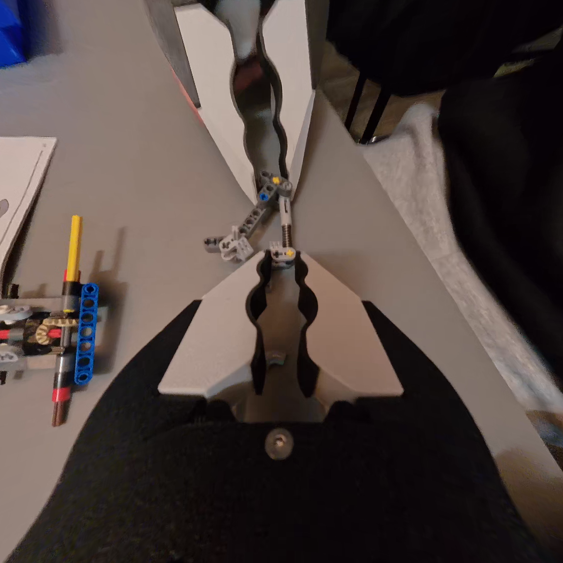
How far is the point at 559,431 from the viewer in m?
0.219

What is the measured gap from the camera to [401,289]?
16.5 centimetres

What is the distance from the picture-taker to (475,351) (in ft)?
0.508

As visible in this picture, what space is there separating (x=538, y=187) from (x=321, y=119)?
172 mm

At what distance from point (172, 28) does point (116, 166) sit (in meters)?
0.107

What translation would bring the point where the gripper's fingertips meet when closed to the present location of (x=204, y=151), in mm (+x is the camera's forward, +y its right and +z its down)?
(40, -63, -92)

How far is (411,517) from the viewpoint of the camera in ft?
0.133

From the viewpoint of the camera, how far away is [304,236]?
17.4 centimetres

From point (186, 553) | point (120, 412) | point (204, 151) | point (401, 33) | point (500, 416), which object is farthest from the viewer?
point (401, 33)

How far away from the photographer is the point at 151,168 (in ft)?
0.611

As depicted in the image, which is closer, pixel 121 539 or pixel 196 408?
pixel 121 539

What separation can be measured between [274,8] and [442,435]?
0.635 ft

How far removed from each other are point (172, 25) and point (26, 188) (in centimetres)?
15.7

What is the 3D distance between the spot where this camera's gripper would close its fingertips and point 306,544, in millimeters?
128

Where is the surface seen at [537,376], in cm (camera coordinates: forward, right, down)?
(20.2, 21.8, 8.2)

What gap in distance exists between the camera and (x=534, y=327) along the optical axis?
198 mm

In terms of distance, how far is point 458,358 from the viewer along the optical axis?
0.153 m

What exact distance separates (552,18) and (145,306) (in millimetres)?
424

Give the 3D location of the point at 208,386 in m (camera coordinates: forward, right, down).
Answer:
(0.065, -0.020, 0.029)

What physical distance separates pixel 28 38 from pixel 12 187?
17.0 cm

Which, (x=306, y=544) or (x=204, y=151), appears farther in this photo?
(x=204, y=151)

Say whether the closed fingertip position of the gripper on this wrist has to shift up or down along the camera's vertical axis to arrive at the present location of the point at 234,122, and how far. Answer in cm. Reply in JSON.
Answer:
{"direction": "up", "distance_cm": 7.8}

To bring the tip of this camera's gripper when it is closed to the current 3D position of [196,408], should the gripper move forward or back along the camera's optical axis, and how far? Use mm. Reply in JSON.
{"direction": "back", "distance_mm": 92}

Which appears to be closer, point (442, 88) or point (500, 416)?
point (500, 416)

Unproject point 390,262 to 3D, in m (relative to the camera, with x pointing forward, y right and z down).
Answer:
(0.171, 0.079, -0.014)

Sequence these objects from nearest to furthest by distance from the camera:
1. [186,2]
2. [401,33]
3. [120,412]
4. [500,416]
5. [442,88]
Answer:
1. [120,412]
2. [186,2]
3. [500,416]
4. [401,33]
5. [442,88]

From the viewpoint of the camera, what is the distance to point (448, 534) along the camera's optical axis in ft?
0.128
